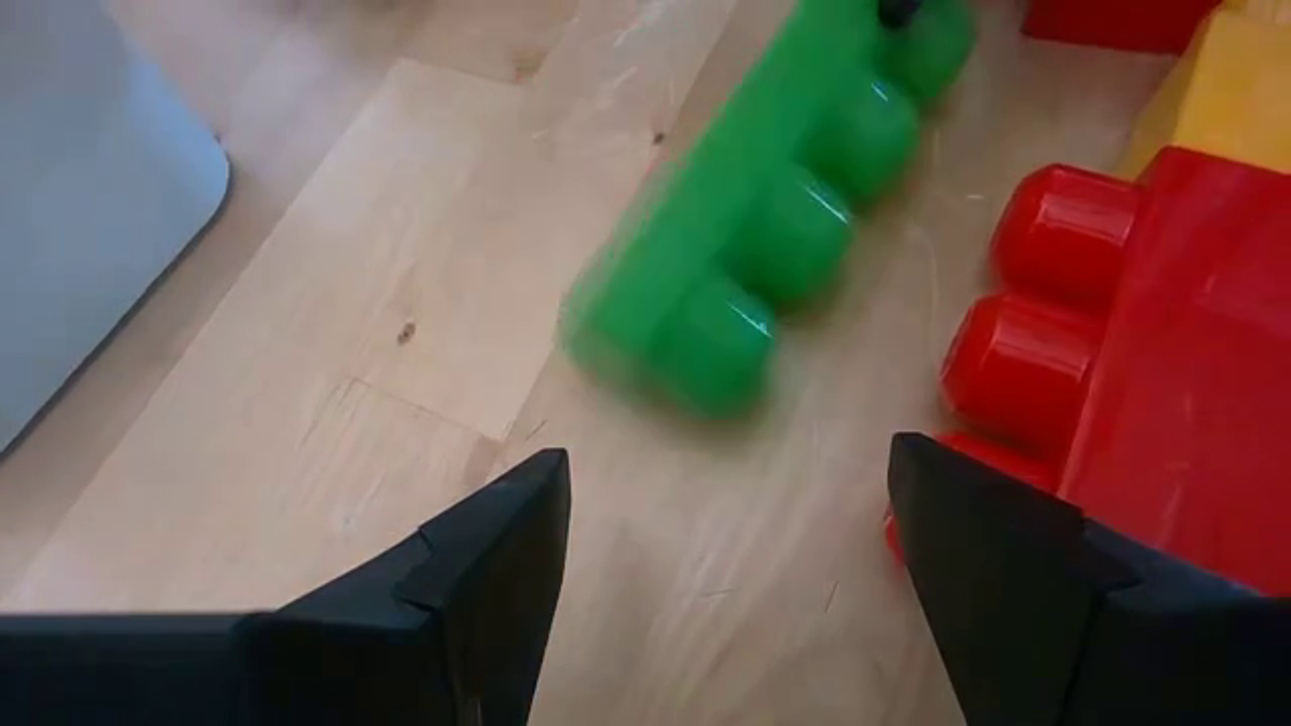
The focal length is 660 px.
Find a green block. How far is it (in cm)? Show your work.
Position in the image: (723, 251)
Edges: (701, 137), (852, 234)
Size in pixels = √((852 − 701)² + (234 − 137)²) = 179 px
Physical size ≈ 3.9 cm
Distance from the camera = focal length × physical size / size in pixels = 660 × 3.9 / 179 = 14.4 cm
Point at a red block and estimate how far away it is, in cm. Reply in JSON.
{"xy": [1118, 370], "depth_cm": 11.1}
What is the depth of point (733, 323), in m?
0.13
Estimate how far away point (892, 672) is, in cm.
12.6
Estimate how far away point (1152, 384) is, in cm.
10.9
